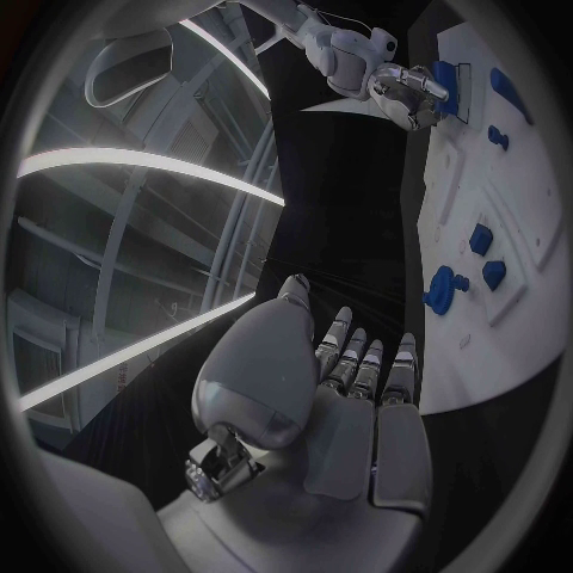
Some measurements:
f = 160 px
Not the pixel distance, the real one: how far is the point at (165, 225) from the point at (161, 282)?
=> 0.68 m
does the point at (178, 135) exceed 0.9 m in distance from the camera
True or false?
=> True
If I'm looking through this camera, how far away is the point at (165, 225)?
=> 1.78 m
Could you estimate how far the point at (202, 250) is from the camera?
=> 2.29 m
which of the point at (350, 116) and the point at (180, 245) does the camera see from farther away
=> The point at (180, 245)
